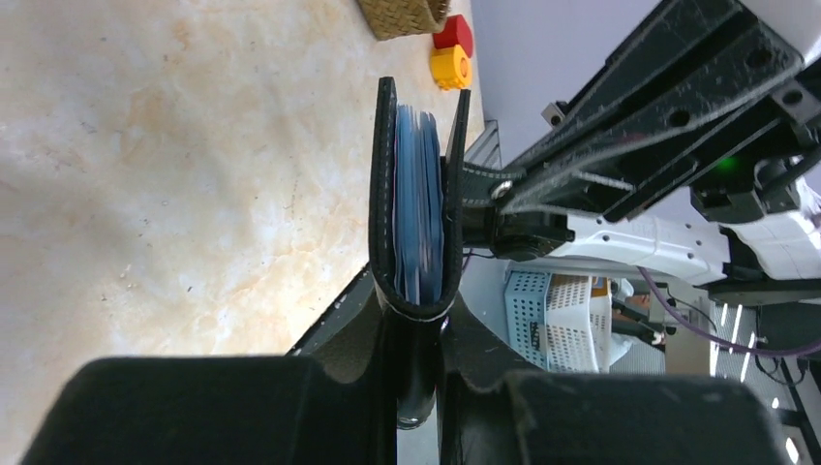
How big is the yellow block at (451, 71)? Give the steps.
True size ≈ 4.8 cm
Opposite edges: (447, 49), (455, 88)
Size in pixels = √((455 − 447)² + (88 − 49)²) = 40 px
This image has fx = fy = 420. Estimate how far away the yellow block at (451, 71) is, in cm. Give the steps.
Depth = focal length × true size / size in pixels = 420 × 4.8 / 40 = 50.4 cm
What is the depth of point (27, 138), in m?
0.161
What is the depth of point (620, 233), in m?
0.456
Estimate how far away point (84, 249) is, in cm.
18.0
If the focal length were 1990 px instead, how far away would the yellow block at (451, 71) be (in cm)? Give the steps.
Depth = focal length × true size / size in pixels = 1990 × 4.8 / 40 = 238.8 cm
